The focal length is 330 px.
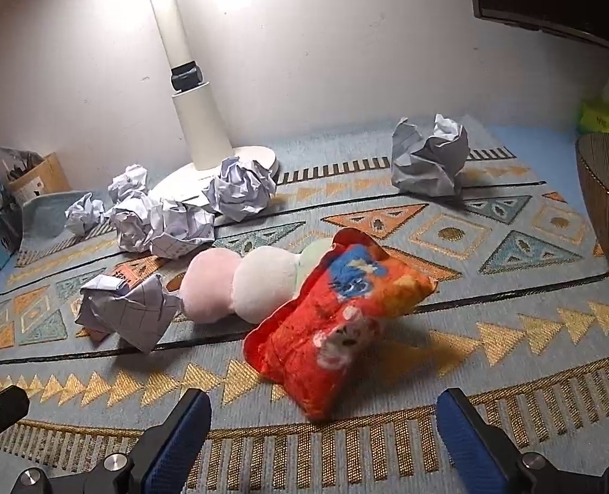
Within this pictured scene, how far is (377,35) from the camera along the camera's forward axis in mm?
348

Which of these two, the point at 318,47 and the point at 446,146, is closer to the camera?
the point at 446,146

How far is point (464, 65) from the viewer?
1.169 ft

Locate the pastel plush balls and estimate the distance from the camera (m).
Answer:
(242, 284), 0.183 m

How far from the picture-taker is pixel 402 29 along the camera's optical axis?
1.116 ft

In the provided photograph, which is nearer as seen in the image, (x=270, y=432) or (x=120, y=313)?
(x=270, y=432)

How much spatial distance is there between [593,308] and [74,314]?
0.39m

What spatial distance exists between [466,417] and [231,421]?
0.352ft

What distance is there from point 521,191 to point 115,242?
1.339ft

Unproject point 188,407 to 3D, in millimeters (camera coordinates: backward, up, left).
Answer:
(-91, -49, 37)

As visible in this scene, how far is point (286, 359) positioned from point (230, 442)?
0.05m

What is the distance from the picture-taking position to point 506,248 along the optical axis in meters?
0.20

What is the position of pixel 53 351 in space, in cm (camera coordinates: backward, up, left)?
(-20.9, -7.5, 21.0)

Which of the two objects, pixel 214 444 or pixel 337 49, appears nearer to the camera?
pixel 214 444

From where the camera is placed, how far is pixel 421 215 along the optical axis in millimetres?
243

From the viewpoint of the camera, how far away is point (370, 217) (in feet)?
0.83

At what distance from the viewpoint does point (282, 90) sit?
39.4 centimetres

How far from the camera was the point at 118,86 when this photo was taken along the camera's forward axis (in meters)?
0.38

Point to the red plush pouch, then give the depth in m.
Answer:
(338, 322), 0.133 m
